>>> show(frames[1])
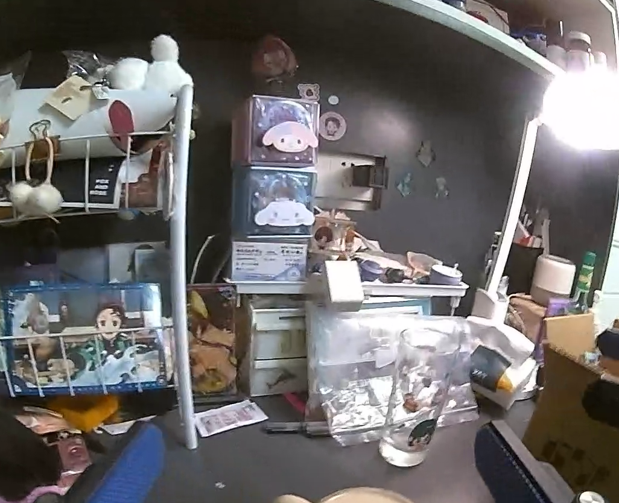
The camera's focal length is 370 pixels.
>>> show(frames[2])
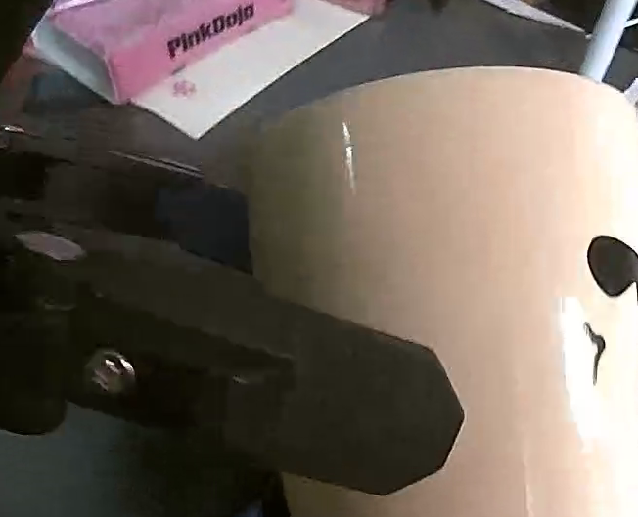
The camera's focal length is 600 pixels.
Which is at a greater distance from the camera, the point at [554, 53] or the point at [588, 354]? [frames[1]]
the point at [554, 53]

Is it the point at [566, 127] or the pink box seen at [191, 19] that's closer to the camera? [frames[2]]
the point at [566, 127]

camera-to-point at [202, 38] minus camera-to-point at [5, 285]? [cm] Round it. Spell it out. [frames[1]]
twenty-one centimetres

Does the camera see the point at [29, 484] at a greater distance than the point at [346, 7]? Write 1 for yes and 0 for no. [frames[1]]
0

